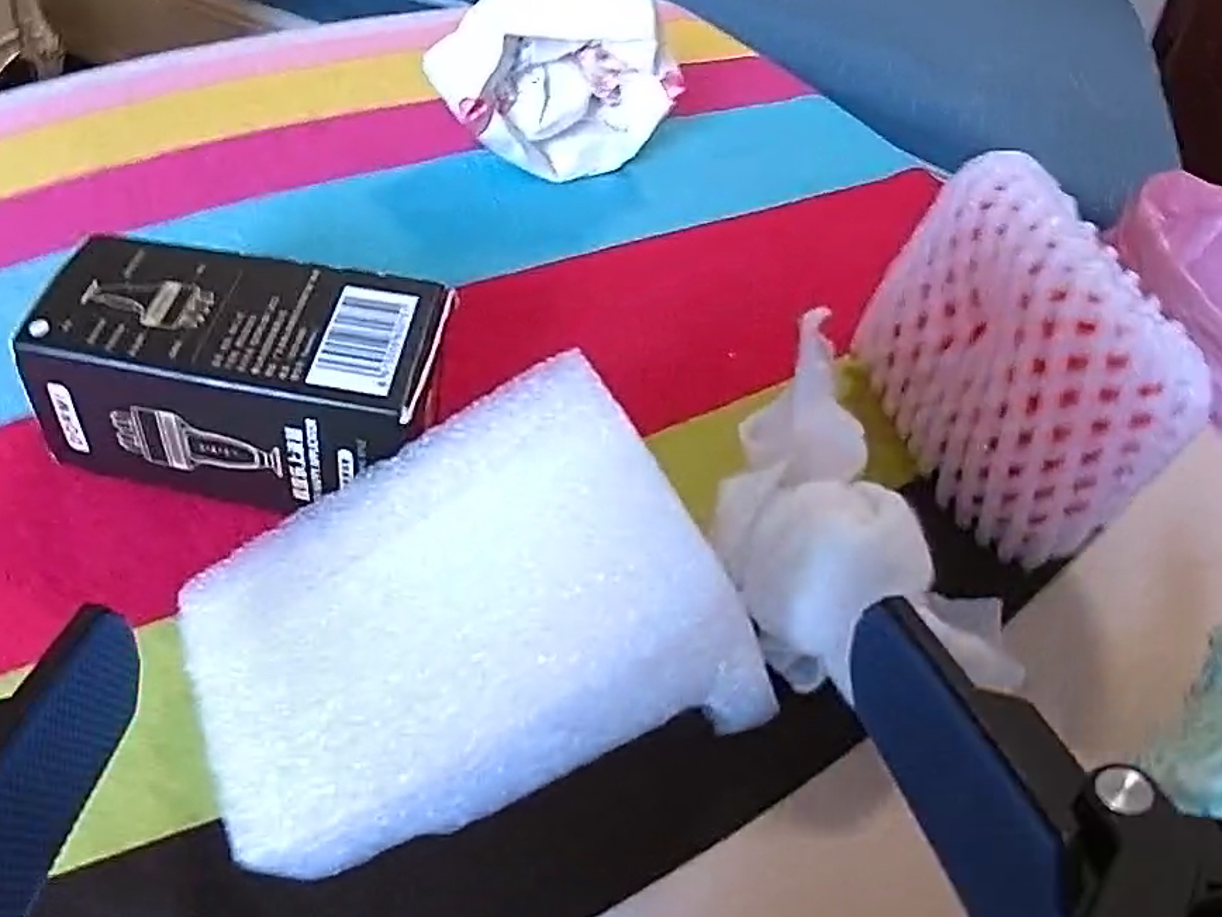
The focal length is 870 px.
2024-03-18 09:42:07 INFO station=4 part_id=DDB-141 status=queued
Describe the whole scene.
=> A surface with colourful stripes holds a black box with a barcode, a white foam block, a twisted white tissue, a crumpled white wad and a piece of pinkish-white foam netting. Two dark blue gripper jaws come in from the bottom left and right. Behind the striped surface is something smooth and blue, with pink material at the right edge.
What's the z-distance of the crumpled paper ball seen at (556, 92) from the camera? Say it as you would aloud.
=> twenty-seven centimetres
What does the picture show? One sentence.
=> A gripper's two jaws reach over a brightly striped surface holding a black printed box, pieces of white packing foam and crumpled white tissue or paper.
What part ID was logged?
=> DDB-141
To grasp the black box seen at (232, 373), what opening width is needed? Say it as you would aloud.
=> five centimetres
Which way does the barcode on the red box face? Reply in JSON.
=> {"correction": "The box with the barcode is black, not red.", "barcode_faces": "up"}
